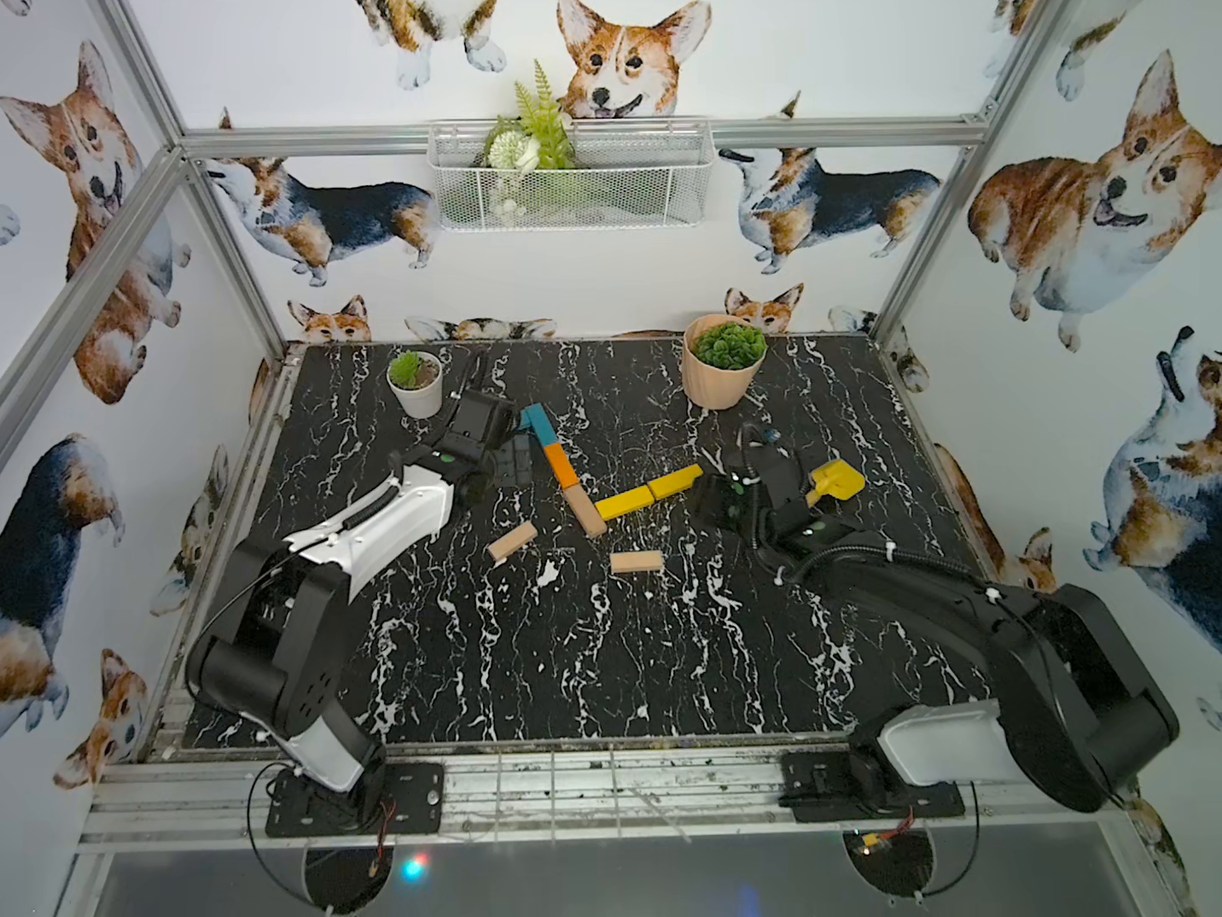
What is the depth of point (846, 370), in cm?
120.1
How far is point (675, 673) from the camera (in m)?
0.849
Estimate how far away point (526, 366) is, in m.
1.206
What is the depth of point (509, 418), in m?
0.744
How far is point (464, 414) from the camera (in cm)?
72.9
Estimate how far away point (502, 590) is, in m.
0.922
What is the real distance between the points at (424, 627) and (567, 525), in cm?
25.5
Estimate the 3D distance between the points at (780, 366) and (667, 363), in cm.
21.3
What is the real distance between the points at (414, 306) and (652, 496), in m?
0.590
